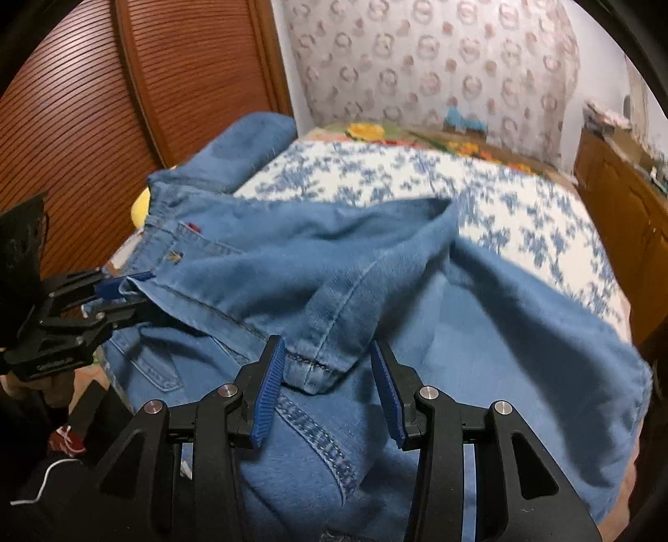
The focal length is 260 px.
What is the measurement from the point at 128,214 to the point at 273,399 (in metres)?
0.911

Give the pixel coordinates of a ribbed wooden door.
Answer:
(122, 85)

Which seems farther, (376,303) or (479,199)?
(479,199)

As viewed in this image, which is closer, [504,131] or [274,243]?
[274,243]

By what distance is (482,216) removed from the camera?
0.760 feet

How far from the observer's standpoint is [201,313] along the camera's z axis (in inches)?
5.66

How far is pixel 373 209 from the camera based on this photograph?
8.29 inches

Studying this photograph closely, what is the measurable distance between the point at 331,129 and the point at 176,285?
133.0cm

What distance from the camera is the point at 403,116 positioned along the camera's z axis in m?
1.642

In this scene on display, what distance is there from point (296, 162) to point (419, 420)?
0.382m

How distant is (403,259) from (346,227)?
9.2cm

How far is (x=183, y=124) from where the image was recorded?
0.710m

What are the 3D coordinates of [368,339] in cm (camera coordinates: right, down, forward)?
(1.9, 2.9, 11.6)

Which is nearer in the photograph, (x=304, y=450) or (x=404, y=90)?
(x=304, y=450)

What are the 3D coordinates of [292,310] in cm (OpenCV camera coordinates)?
(-1.7, 1.8, 13.0)

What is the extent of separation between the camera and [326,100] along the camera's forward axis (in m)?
1.785

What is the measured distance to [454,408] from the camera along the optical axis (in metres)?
0.065

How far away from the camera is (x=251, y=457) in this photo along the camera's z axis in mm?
85
